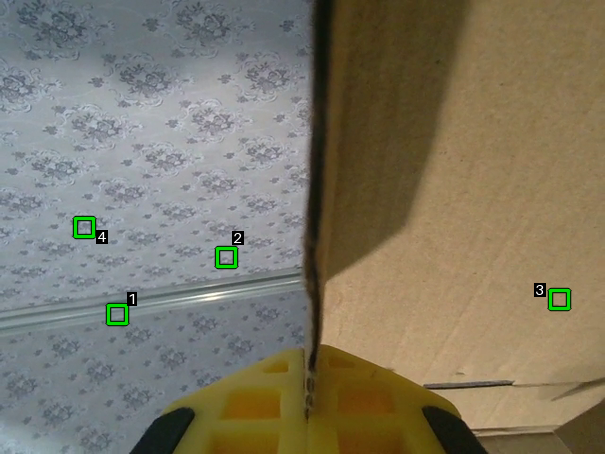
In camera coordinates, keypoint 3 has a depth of 13 cm.
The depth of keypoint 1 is 74 cm.
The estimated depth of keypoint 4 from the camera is 55 cm.
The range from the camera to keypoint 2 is 71 cm.
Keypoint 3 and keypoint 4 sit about 60 cm from each other.
